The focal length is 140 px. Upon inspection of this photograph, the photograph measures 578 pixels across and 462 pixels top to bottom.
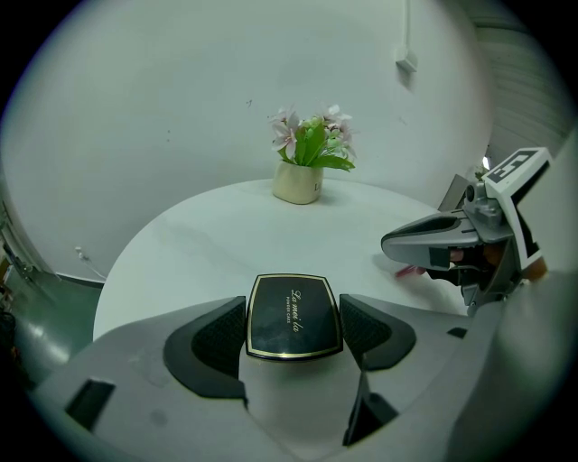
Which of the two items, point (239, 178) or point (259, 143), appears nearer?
point (259, 143)

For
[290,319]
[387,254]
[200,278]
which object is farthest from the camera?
[387,254]

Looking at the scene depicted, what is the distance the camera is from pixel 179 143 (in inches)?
11.55

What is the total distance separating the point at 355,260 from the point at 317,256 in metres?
0.055

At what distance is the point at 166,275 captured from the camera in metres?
0.117

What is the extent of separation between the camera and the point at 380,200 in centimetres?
39.6

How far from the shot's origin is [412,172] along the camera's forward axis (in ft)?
1.783

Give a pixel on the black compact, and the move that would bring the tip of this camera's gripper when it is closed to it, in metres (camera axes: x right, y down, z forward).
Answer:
(293, 313), offset (-0.005, 0.007, -0.019)

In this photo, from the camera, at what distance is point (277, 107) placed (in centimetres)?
30.6

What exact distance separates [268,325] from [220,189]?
0.316 m

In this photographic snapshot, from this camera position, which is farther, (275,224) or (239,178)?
(239,178)

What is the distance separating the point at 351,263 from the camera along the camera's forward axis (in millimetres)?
170

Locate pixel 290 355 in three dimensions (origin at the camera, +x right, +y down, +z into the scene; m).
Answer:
(0.000, 0.080, 0.070)

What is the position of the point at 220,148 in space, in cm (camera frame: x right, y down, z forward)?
(-20.5, -24.5, 34.1)

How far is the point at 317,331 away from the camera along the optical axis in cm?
8.3

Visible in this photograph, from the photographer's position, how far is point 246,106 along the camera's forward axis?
287 mm

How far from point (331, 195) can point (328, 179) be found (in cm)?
16.5

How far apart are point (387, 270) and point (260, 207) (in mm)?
238
